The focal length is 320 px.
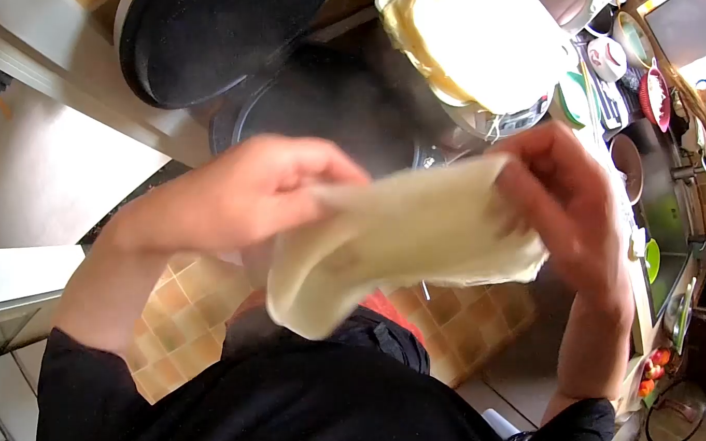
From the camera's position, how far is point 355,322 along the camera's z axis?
0.453m

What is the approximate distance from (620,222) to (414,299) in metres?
0.910

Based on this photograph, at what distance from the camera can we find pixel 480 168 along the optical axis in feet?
0.577

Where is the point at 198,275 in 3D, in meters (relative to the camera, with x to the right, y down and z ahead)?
(-0.645, 0.241, 1.215)

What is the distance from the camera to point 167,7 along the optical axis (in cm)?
18.2

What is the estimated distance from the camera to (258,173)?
0.175m

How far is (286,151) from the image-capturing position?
7.29 inches

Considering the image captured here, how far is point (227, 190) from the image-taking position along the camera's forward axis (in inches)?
6.49

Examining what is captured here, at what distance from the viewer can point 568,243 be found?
159 mm

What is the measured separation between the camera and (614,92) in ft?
2.047

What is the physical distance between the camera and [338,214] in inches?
8.05

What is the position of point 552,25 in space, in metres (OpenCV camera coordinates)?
(0.391, -0.363, 0.438)

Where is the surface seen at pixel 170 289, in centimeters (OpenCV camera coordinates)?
(-80.9, 32.4, 124.3)
